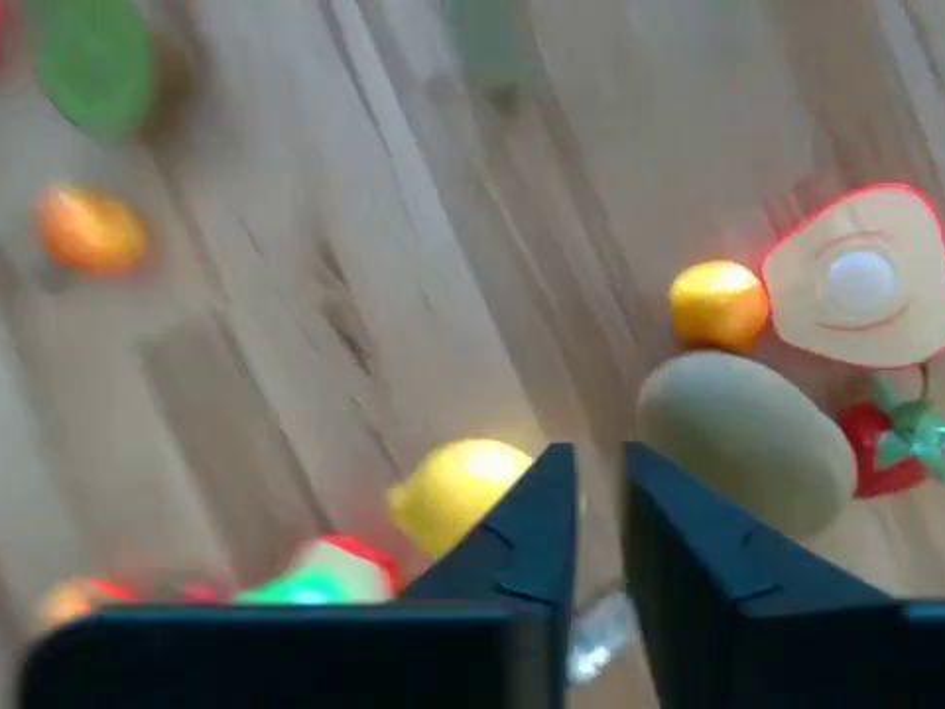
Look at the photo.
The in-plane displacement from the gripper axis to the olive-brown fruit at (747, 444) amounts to 47 mm right and 32 mm down.
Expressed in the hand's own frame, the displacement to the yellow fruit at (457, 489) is 38 mm left, 55 mm down and 78 mm forward.
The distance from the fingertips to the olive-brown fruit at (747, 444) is 87 mm.
